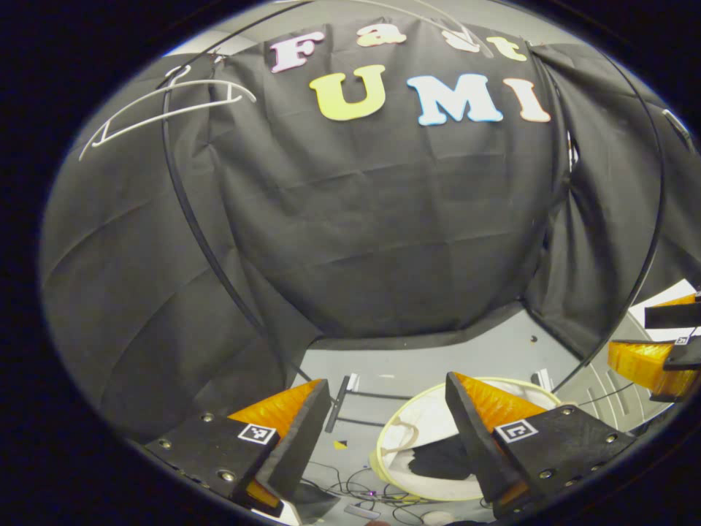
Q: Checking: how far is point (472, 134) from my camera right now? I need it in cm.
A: 67.4 cm
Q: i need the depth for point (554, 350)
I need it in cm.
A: 70.0 cm
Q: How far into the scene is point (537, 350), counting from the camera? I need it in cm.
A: 74.1 cm
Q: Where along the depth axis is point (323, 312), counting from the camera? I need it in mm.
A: 1088 mm
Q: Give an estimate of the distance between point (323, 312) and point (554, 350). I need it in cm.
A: 115.0 cm
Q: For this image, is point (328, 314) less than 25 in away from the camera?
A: no
